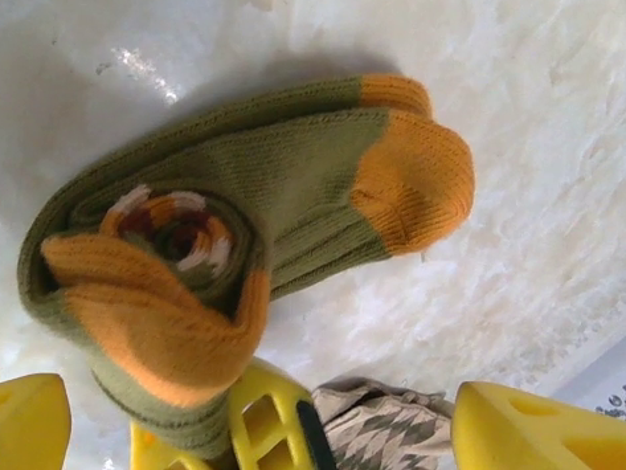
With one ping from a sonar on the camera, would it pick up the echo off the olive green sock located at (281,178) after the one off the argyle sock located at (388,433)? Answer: no
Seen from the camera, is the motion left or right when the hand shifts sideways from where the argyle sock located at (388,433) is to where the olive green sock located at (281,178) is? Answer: left
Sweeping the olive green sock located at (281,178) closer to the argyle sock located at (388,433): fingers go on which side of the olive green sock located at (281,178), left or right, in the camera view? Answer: left
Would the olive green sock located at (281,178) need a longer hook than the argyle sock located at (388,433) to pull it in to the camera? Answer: no
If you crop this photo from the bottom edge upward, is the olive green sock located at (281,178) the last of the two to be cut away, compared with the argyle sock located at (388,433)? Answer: yes
